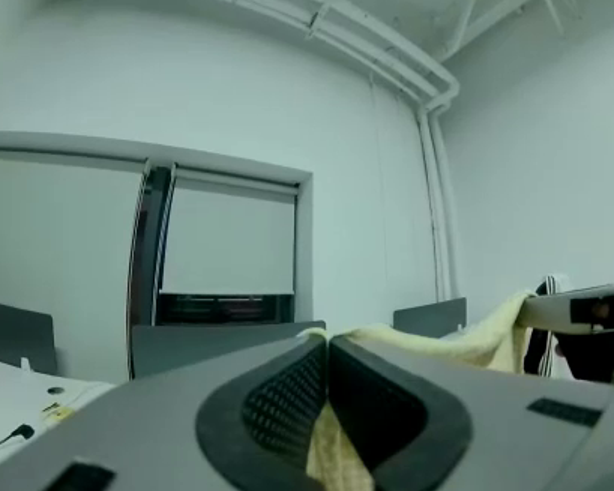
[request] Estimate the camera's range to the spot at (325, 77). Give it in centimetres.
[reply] Its depth is about 134.7 centimetres.
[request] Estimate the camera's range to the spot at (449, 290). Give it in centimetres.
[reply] Its depth is about 152.7 centimetres.
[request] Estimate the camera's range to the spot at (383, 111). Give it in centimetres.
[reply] Its depth is about 155.1 centimetres.
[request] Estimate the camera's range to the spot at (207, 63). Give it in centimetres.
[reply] Its depth is about 101.3 centimetres.
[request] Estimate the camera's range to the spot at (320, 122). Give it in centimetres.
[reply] Its depth is about 127.4 centimetres.
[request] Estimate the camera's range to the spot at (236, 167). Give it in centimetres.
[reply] Its depth is about 111.6 centimetres.
